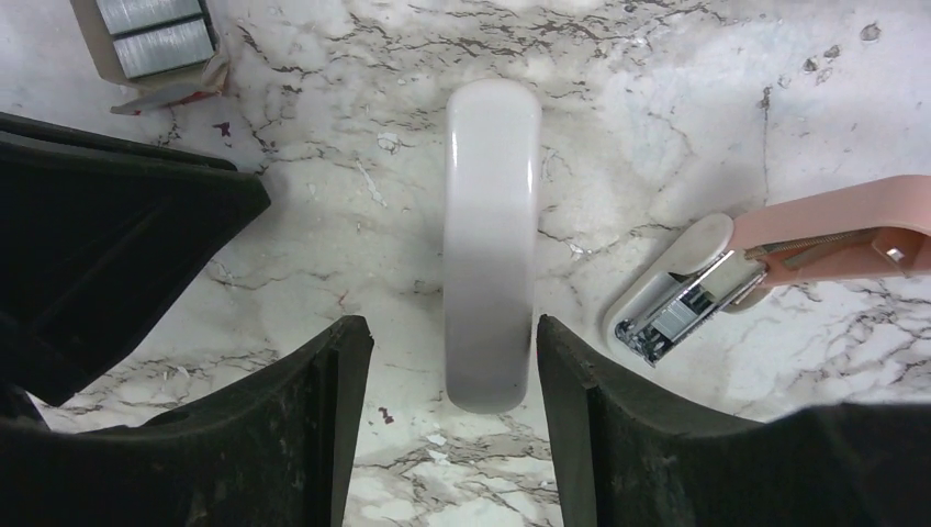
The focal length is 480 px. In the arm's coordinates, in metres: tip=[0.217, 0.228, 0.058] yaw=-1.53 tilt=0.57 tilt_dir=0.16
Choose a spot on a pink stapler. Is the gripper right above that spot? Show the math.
Pink stapler: at (848, 233)
Where the gripper would land: (451, 326)
Offset right in the picture ≈ 0.106 m
Offset up in the picture ≈ 0.033 m
Picture right, in the arm's axes = (cos(yaw), sin(yaw)) = (cos(-1.53), sin(-1.53)) = (0.041, -0.999)
Picture up, in the arm's axes = (-sin(yaw), cos(yaw)) = (0.999, 0.041)
Move = offset right * picture right + offset up * picture up = 0.106 * (0.041, -0.999) + 0.033 * (0.999, 0.041) = (0.037, -0.105) m
Goal = tip + move = (0.217, 0.228) + (0.037, -0.105) = (0.254, 0.123) m
Length of the move = sqrt(0.037^2 + (-0.105)^2) = 0.111 m
Lined up (within 0.02 m)? 0.111 >= 0.02, so no
